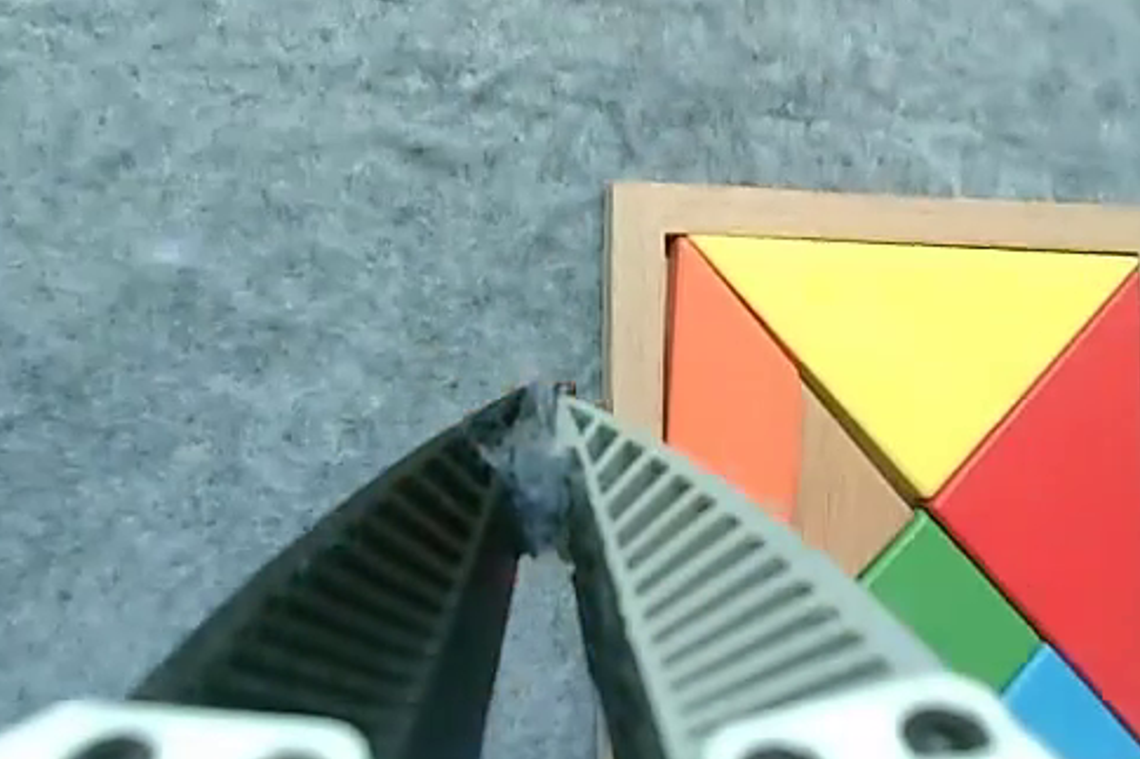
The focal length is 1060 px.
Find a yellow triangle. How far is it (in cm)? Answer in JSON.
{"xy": [924, 341], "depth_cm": 20.5}
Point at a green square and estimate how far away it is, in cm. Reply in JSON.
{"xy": [924, 579], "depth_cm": 19.9}
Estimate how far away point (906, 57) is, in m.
0.220
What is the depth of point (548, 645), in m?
0.193
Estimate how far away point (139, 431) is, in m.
0.182
